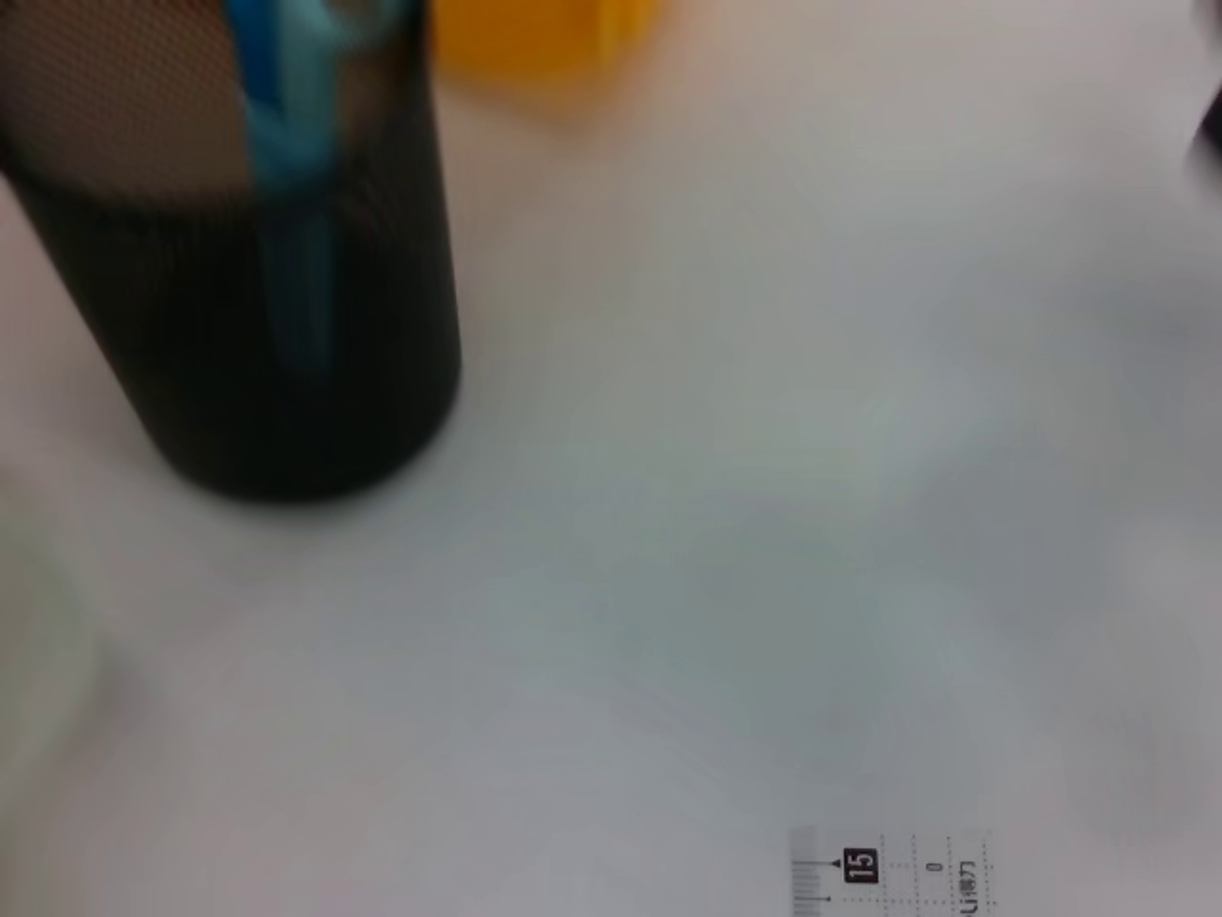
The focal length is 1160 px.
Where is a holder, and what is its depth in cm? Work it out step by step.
Pixel: (247, 287)
Opposite edges: (46, 252), (451, 252)
Apparent size = 451 - 46 = 405 px
True size ≈ 7.6 cm
Depth = focal length * true size / apparent size = 1160 * 7.6 / 405 = 21.8 cm
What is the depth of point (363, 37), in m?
0.220
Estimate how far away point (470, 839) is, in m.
0.245
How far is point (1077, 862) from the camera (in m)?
0.250
